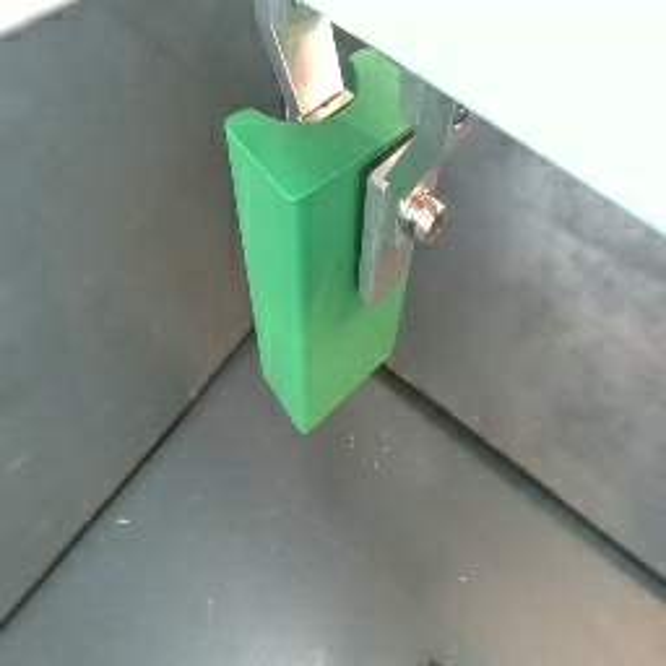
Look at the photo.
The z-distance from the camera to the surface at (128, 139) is 284 millimeters.
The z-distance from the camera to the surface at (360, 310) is 172 millimeters.
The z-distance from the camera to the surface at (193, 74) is 312 millimeters.
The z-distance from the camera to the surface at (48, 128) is 256 millimeters.
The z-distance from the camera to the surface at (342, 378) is 192 millimeters.
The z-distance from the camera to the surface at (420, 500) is 279 millimeters.
